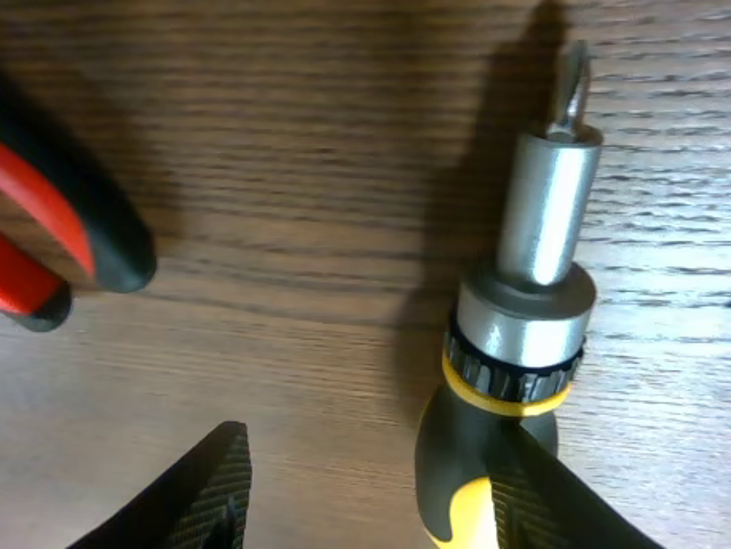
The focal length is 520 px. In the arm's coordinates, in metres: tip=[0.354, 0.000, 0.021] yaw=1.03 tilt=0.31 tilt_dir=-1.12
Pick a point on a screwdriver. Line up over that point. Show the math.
Screwdriver: at (525, 294)
Where the gripper would land: (392, 326)
Offset right in the picture ≈ 0.023 m
Offset up in the picture ≈ 0.029 m
Picture right, in the arm's axes = (cos(yaw), sin(yaw)) = (cos(1.03), sin(1.03)) = (0.515, 0.857)
Picture up, in the arm's axes = (-sin(yaw), cos(yaw)) = (-0.857, 0.515)
Move = offset right × picture right + offset up × picture up = 0.023 × (0.515, 0.857) + 0.029 × (-0.857, 0.515) = (-0.013, 0.035) m
Target = tip + move = (0.354, 0.000) + (-0.013, 0.035) = (0.341, 0.035) m
Distance to move = √((-0.013)² + 0.035²) = 0.037 m
Lined up already (within 0.02 m)? 0.037 ≥ 0.02, so no
